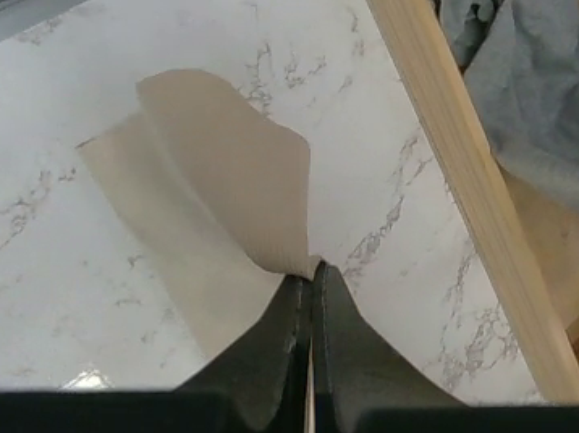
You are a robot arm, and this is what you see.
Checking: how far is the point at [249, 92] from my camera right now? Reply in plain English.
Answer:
Roughly 46.0 centimeters.
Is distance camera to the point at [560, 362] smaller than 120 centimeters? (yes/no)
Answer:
Yes
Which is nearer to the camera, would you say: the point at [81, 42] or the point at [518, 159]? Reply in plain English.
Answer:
The point at [81, 42] is closer.
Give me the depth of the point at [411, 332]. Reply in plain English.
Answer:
54.6 centimeters from the camera.
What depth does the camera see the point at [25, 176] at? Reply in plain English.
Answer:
Approximately 39.8 centimeters.
